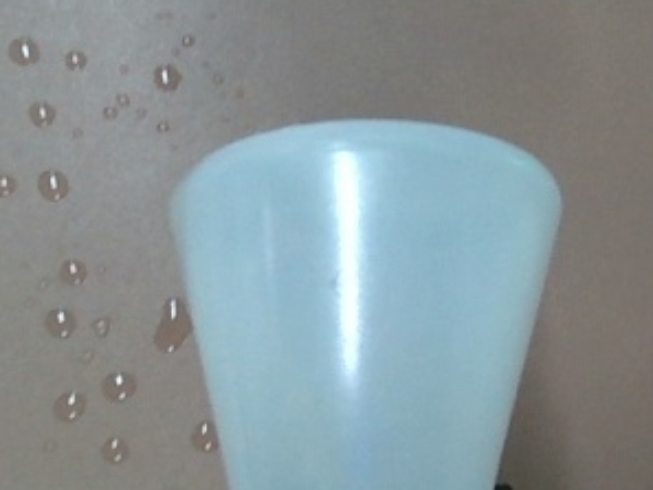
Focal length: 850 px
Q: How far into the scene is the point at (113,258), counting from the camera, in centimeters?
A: Approx. 31.3 cm.
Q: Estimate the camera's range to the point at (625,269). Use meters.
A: Approx. 0.316 m.
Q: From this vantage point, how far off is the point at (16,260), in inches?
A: Approx. 12.3 in.
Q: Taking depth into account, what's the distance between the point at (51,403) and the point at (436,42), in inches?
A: Approx. 7.5 in.
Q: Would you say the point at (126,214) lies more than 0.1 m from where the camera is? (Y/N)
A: Y.
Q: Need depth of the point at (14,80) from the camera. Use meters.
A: Approx. 0.317 m.
